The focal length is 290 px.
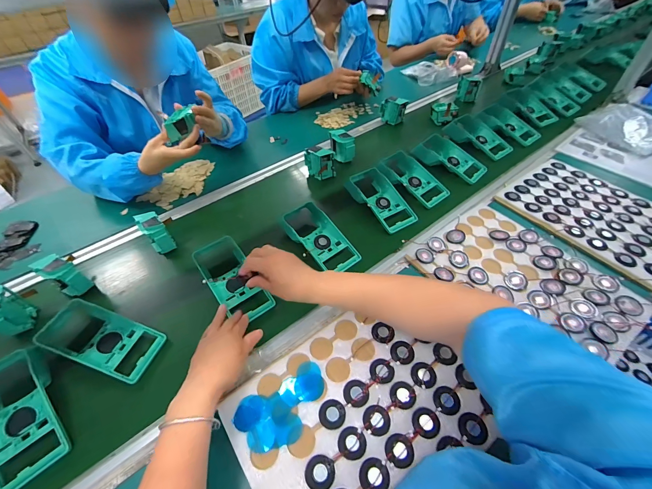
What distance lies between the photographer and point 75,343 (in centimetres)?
49.8

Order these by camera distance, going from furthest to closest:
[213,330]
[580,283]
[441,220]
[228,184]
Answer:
[228,184]
[441,220]
[580,283]
[213,330]

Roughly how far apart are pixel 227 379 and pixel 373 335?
0.214m

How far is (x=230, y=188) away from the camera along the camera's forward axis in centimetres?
74.8

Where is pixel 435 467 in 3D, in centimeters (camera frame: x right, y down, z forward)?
(10.8, 22.0, 28.1)

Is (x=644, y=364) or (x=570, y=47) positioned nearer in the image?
(x=644, y=364)

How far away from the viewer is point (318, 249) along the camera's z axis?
1.896ft

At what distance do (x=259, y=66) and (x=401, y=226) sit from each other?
806 millimetres

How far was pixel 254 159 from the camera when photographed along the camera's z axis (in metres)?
0.880

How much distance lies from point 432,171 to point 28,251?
99.8 centimetres

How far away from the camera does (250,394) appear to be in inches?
15.46

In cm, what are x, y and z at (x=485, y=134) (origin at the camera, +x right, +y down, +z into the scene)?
(48.0, -33.2, 85.9)

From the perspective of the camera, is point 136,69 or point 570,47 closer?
point 136,69

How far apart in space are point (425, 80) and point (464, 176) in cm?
69.8

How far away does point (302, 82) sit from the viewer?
1.052 metres

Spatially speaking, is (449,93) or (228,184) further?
(449,93)

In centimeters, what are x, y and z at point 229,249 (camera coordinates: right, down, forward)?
(-19.7, 1.0, 58.7)

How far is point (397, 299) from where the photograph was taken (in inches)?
14.84

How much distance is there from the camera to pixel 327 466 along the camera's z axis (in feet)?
1.104

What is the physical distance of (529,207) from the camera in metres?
0.646

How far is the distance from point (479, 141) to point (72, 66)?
105.6 centimetres

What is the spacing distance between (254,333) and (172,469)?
17.9 centimetres

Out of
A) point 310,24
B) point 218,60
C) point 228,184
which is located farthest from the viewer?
point 218,60
